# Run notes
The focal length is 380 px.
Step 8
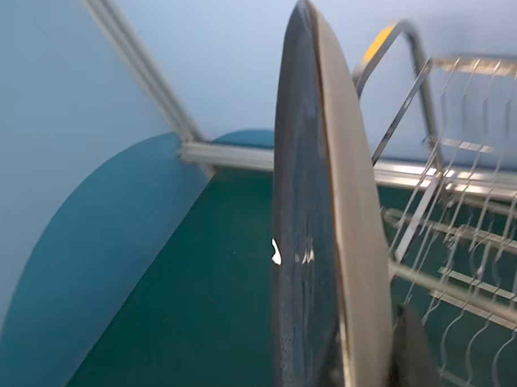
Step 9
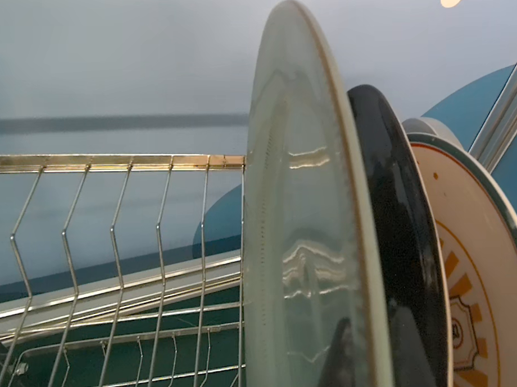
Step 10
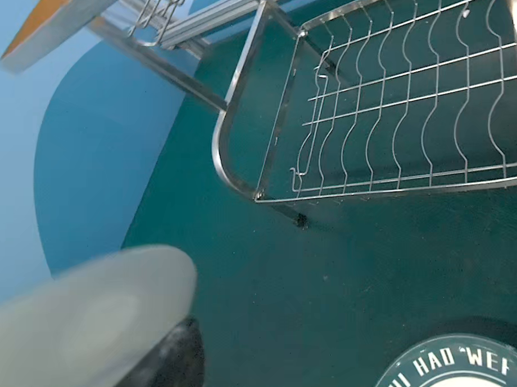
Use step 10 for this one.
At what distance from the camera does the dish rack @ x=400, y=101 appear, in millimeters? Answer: 443 millimeters.
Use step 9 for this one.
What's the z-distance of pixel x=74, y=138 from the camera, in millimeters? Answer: 380 millimeters.
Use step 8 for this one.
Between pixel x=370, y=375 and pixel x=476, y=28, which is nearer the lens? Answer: Pixel x=370, y=375.
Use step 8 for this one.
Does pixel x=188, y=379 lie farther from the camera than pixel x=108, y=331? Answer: No.
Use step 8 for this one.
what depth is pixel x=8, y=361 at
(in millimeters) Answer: 794 millimeters.
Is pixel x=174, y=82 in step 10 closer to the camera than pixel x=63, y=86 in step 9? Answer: No.
